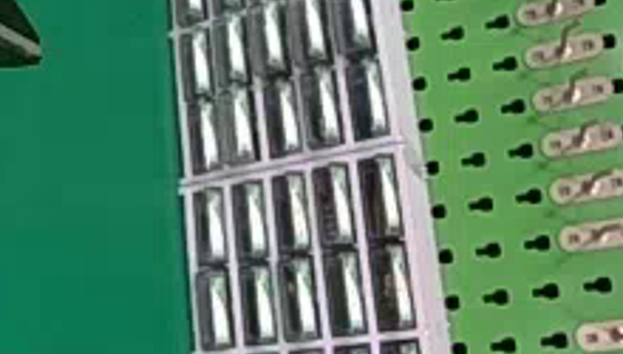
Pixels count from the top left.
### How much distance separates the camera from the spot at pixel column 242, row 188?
around 58.2 centimetres

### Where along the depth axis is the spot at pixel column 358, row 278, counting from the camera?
around 52.9 centimetres

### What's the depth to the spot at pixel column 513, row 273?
around 63.5 centimetres

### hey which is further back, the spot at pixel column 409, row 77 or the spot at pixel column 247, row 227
the spot at pixel column 409, row 77

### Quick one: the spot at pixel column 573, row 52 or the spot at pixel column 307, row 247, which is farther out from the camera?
the spot at pixel column 573, row 52

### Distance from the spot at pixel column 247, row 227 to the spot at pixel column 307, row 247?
around 6.2 centimetres

